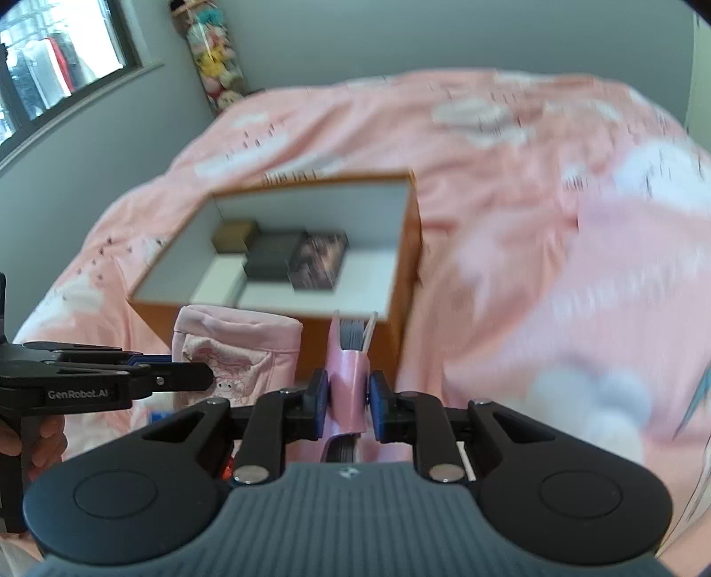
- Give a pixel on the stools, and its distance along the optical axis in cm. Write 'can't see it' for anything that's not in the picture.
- can't see it
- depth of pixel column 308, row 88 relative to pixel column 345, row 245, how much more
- 55.3 centimetres
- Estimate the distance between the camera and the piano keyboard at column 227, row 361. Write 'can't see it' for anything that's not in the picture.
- can't see it
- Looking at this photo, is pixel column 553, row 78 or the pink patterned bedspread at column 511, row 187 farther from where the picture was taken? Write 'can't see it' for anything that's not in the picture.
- pixel column 553, row 78
